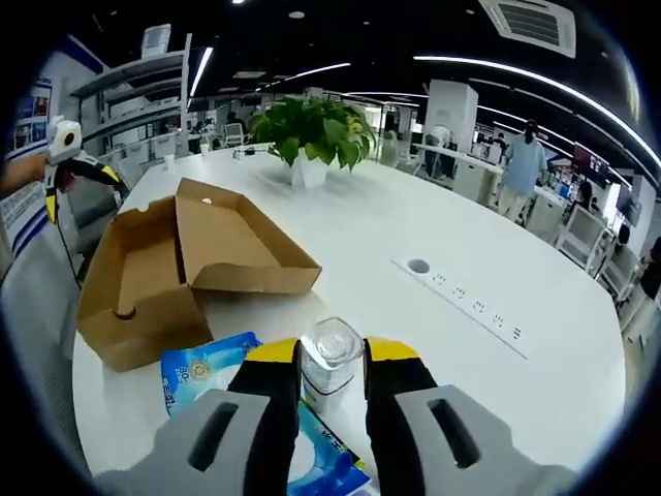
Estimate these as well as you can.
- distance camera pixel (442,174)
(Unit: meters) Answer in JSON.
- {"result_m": 4.068}
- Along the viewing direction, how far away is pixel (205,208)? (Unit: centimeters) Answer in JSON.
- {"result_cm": 36.6}
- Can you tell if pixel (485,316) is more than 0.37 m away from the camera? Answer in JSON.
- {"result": false}
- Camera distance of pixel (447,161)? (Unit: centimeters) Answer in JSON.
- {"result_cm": 397.7}
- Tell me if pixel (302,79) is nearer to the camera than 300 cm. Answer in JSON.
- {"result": false}
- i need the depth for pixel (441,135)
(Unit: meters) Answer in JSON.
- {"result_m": 3.931}
